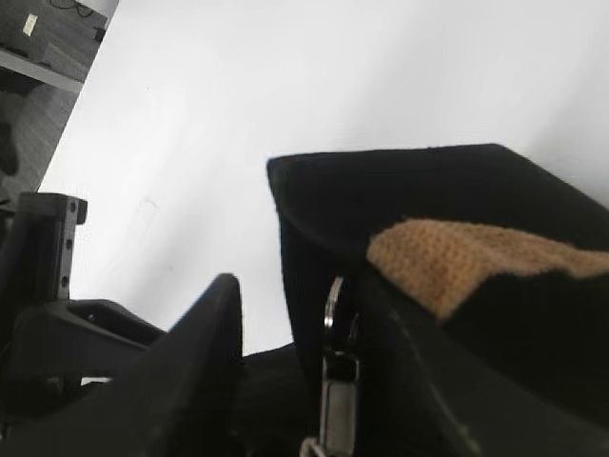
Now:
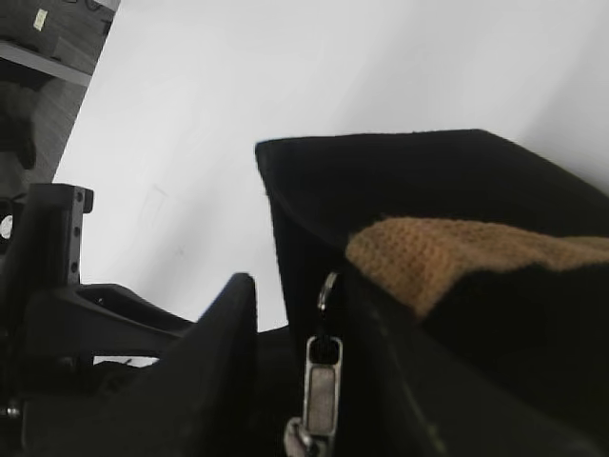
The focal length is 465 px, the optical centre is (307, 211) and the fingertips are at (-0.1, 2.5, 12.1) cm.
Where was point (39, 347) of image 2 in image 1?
[26, 370]
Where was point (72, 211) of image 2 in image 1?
[65, 222]
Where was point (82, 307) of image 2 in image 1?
[73, 325]
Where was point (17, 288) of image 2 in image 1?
[4, 305]
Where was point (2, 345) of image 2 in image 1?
out of view
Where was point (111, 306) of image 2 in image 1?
[103, 323]
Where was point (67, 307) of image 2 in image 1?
[57, 324]
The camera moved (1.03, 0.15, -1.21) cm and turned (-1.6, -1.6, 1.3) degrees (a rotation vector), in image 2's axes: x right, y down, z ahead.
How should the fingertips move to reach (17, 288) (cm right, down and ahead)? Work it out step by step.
In image 1: (4, 305)
Lens distortion: small, but there's too little parallax to triangulate reliably
Estimated depth: about 19.6 cm
Right of the camera = (x - centre x) * depth / focal length = (17 - 307) * 19.6 / 465 = -12.2 cm
Down from the camera = (y - centre y) * depth / focal length = (288 - 211) * 19.6 / 465 = 3.2 cm
From the fingertips = (right, down, depth) - fingertips = (-12.2, 3.2, 19.6) - (-0.1, 2.5, 12.1) = (-12.1, 0.7, 7.5) cm
If I closed now, would that point be between the fingertips? no
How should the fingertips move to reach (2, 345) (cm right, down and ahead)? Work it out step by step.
In image 1: out of view, so can't triangulate
Estimated depth: about 18.7 cm
Right of the camera: about -12.1 cm
Down from the camera: about 5.3 cm
From the fingertips = (right, down, depth) - fingertips = (-12.1, 5.3, 18.7) - (-0.1, 2.5, 12.1) = (-12.0, 2.8, 6.6) cm
If I closed now, would that point be between the fingertips? no
